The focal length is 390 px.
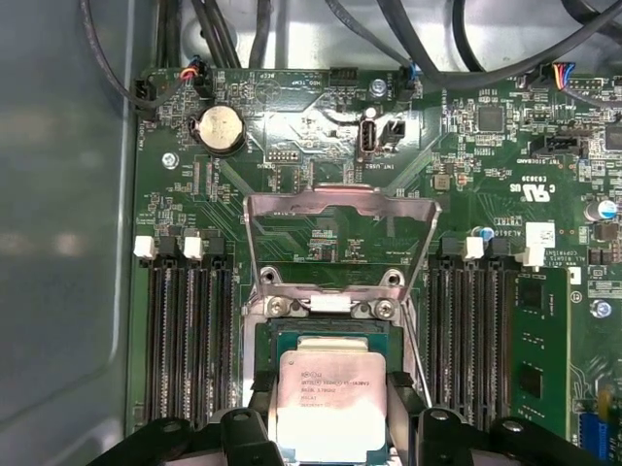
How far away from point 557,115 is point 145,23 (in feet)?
0.651

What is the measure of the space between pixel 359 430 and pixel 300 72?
0.516 feet

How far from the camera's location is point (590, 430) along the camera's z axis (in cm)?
16.4

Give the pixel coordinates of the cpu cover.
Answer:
(340, 195)

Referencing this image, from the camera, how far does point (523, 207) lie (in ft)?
0.568

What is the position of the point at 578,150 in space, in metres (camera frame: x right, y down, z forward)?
(0.123, -0.039, 0.173)

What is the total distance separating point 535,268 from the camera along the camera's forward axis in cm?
15.2

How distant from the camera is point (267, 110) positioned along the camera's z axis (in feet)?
0.581

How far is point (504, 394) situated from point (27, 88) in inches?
8.16

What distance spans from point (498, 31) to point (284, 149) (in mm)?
124

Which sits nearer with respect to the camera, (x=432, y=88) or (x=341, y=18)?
(x=341, y=18)

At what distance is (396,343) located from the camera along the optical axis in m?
0.169

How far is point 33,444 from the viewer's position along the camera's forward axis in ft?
0.390

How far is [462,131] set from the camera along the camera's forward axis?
176 millimetres

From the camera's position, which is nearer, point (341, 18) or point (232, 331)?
point (341, 18)

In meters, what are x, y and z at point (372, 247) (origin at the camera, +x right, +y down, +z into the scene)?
(0.029, 0.004, 0.173)

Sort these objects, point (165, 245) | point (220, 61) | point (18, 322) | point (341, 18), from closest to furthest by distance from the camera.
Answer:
point (18, 322), point (341, 18), point (165, 245), point (220, 61)

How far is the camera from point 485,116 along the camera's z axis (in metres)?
0.175
